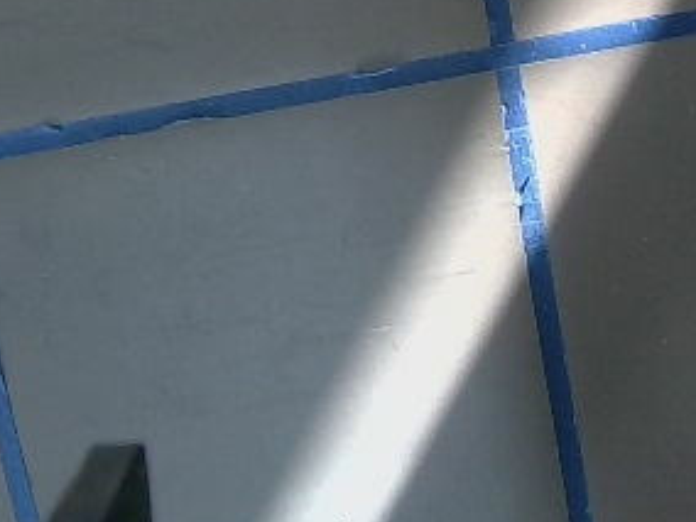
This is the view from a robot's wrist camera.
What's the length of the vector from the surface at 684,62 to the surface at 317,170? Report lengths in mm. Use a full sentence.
As the crow flies, the surface at 684,62 to the surface at 317,170 is 156mm.

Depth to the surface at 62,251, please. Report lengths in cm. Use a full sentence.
The camera is separated from the surface at 62,251 by 48.8cm.

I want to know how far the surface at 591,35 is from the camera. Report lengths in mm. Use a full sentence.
Seen from the camera, the surface at 591,35 lies at a depth of 452mm.

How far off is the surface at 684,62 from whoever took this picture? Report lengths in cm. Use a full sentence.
The range from the camera to the surface at 684,62 is 45.2cm.

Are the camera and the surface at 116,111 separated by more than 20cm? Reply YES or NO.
YES.

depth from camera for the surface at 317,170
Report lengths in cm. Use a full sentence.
Relative to the camera, the surface at 317,170 sits at a depth of 47.2cm.

